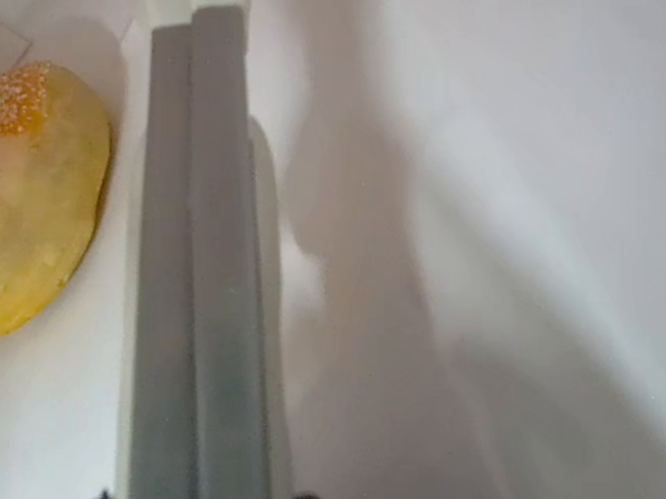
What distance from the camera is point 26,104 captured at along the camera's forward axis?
204 millimetres

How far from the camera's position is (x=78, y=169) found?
203 mm

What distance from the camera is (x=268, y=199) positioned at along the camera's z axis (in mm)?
94

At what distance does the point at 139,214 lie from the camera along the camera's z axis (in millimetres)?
89

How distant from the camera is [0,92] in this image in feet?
0.703

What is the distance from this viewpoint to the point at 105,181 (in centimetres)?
21.3
